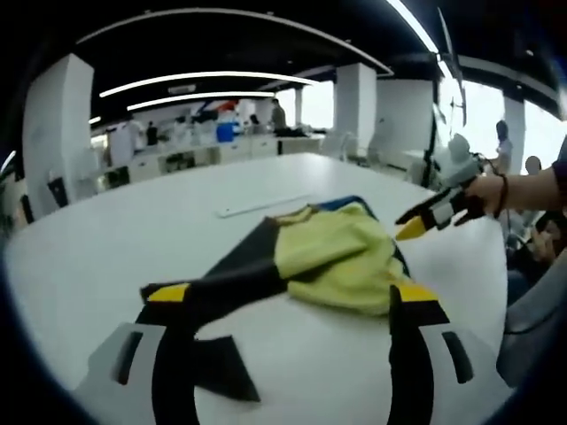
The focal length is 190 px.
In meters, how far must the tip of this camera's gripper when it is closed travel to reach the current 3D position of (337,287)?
0.112

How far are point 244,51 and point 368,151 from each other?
3.536m

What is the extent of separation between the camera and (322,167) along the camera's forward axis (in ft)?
2.816

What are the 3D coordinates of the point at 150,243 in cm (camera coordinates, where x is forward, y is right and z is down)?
(30.5, -28.9, 7.3)

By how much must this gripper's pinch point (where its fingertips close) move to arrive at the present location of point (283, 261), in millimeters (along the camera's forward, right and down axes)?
(110, -7, 17)

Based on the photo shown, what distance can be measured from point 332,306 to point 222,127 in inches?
96.79

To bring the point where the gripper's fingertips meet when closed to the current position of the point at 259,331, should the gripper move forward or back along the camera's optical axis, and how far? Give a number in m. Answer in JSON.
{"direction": "forward", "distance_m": 0.051}

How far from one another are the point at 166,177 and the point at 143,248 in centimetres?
60.5

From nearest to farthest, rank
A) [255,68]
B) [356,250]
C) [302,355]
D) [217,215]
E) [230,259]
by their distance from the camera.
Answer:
[302,355] < [356,250] < [230,259] < [217,215] < [255,68]

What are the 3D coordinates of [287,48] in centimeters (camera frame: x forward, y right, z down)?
(299.5, -6.3, -347.9)

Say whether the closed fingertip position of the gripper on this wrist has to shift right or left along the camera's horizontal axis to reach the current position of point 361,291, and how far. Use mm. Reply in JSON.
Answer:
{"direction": "right", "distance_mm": 83}

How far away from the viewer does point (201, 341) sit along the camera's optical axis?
0.151m

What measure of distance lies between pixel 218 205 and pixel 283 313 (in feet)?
1.166

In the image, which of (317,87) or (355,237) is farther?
(317,87)

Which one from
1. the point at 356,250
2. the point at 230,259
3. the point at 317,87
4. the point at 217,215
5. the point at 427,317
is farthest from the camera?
the point at 317,87

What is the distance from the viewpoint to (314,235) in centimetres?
34.5

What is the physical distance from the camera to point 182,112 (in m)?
5.070

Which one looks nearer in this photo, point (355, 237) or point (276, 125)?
point (355, 237)

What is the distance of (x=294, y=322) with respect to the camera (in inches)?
7.37

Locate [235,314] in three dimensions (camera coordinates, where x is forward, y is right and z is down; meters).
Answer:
(0.193, -0.066, 0.128)

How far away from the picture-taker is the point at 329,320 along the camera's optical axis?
189mm

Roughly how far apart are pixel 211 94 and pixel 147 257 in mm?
6845

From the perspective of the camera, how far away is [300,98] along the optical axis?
222.32 inches

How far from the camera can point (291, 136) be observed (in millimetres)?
2826

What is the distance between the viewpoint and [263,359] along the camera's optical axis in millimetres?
144

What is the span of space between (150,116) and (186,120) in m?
1.422

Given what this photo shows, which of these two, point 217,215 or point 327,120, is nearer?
point 217,215
